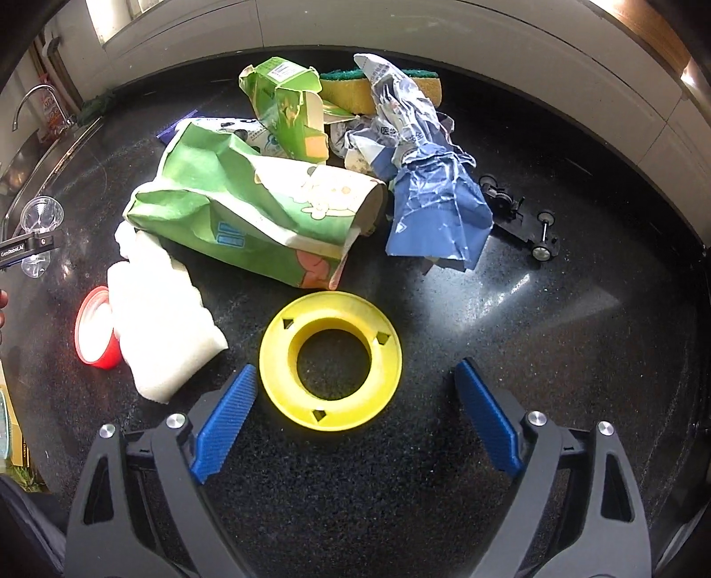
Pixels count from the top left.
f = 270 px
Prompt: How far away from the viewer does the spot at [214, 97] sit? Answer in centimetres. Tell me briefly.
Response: The spot at [214, 97] lies at roughly 23.0 cm from the camera.

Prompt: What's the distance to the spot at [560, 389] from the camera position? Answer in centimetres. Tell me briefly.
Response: Seen from the camera, the spot at [560, 389] lies at a depth of 11.1 cm.

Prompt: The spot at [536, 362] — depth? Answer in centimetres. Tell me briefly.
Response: From the viewpoint of this photo, the spot at [536, 362] is 11.8 cm away.

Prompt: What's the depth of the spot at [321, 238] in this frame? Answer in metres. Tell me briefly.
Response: The z-distance from the camera to the spot at [321, 238] is 0.097 m.

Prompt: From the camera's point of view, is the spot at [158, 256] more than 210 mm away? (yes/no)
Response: no

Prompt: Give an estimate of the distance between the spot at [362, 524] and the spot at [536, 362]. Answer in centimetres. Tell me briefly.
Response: The straight-line distance between the spot at [362, 524] and the spot at [536, 362] is 11.8 cm.

